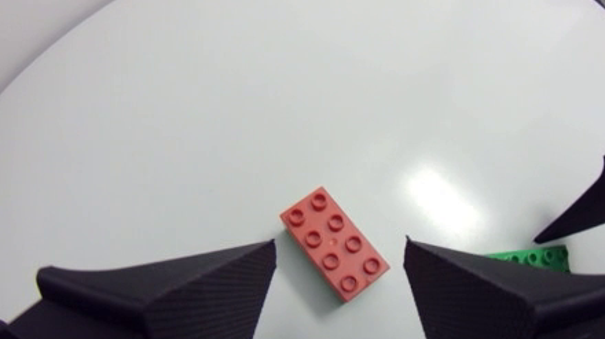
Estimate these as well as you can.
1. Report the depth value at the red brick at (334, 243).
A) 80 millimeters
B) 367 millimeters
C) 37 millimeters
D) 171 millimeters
D
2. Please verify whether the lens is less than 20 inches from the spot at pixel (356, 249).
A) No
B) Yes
B
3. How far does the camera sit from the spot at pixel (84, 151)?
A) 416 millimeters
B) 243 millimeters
B
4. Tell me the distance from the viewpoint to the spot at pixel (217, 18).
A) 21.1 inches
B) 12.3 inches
B
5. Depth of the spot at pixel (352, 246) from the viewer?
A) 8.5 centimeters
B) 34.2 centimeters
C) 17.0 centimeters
C
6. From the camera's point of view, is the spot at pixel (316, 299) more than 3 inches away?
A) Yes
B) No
A
